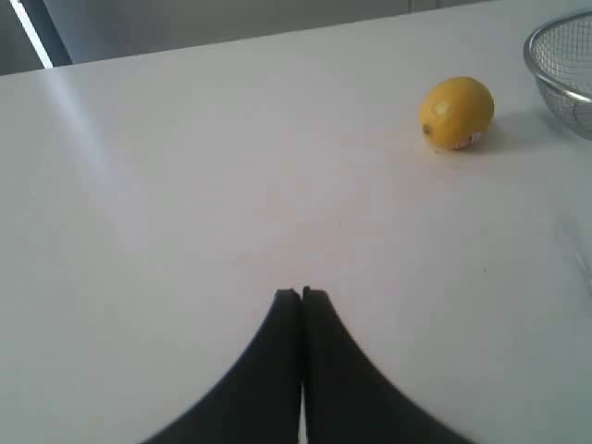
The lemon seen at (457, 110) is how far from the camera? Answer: about 36.7 cm
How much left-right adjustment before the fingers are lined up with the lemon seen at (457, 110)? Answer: right: 12.9 cm
